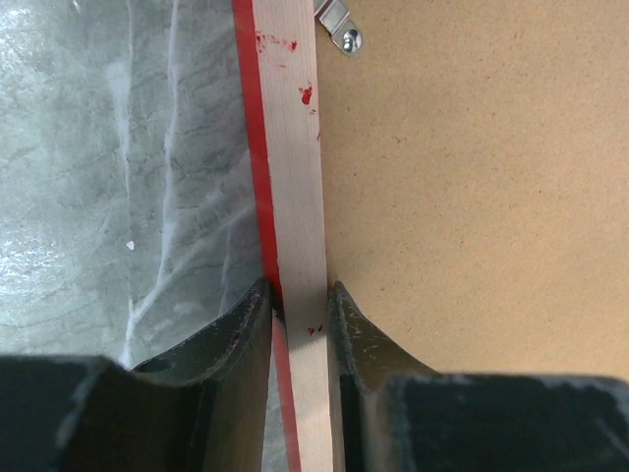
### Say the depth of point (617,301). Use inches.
I'd say 9.2 inches.

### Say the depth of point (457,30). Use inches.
I'd say 5.1 inches.

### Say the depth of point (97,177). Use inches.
I'd say 4.6 inches.

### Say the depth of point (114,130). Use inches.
I'd say 4.5 inches.

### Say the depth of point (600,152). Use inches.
I'd say 7.0 inches.

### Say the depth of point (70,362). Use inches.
I'd say 1.3 inches.

